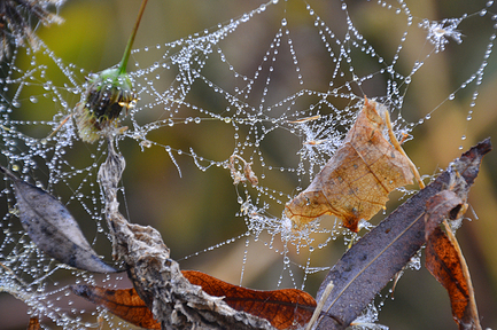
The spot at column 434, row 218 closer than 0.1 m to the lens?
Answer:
yes
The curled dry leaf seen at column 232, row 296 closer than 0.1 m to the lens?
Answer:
yes
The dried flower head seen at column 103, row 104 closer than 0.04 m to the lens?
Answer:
no
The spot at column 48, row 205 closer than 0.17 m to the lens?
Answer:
yes
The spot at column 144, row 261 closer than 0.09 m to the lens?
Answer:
yes
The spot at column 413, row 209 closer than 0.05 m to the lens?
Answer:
no
